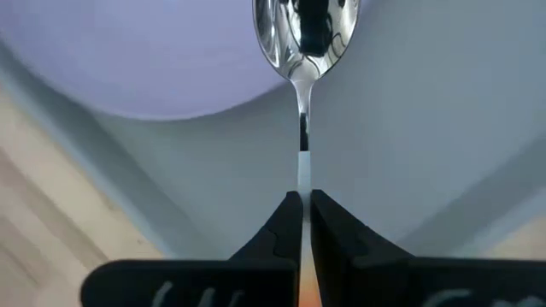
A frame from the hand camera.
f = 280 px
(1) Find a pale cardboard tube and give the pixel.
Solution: No pale cardboard tube in view, so I can't say.
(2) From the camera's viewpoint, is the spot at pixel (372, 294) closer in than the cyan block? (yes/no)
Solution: This image doesn't seem to have a cyan block in it.
